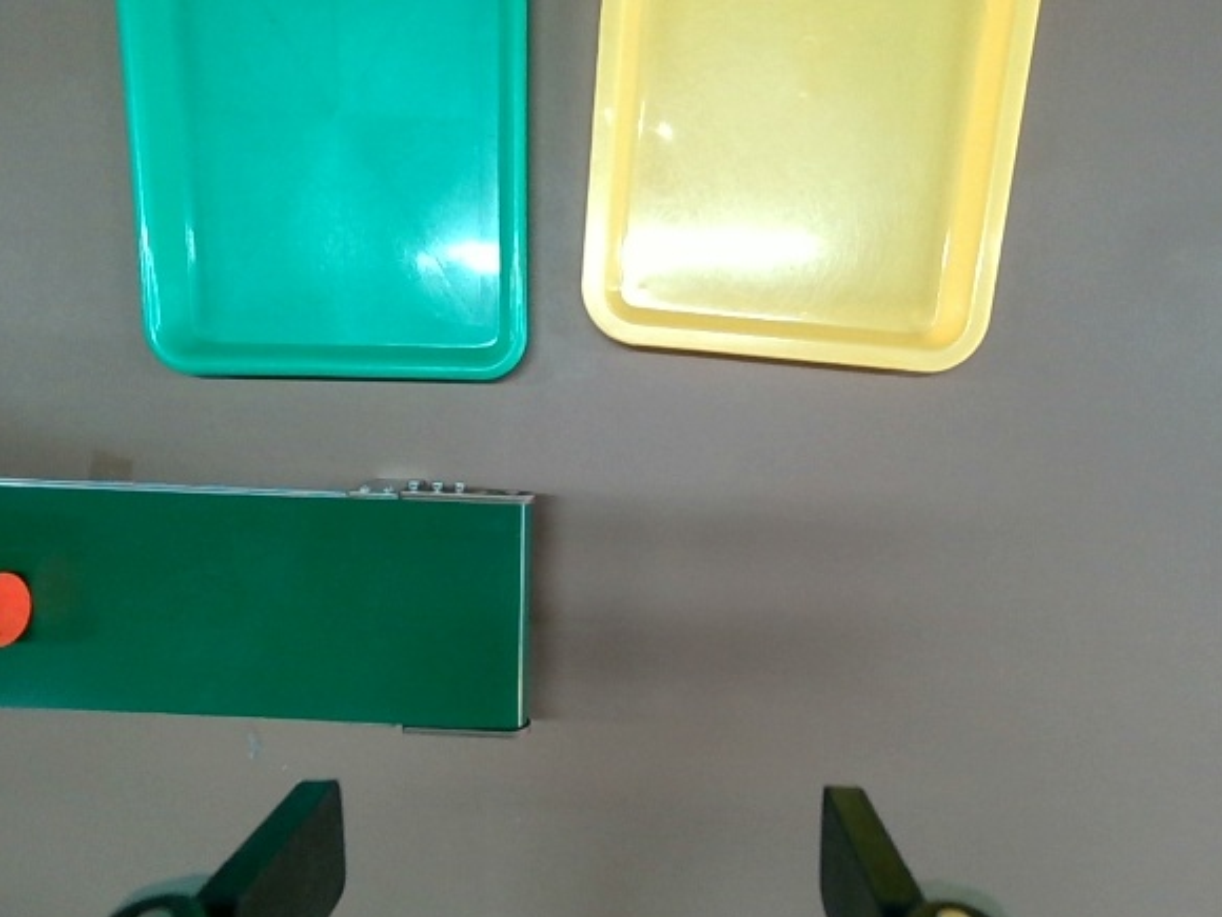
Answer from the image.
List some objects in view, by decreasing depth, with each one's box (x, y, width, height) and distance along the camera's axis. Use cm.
- green plastic tray: [118, 0, 409, 382]; 53.9 cm
- yellow plastic tray: [584, 0, 455, 371]; 53.4 cm

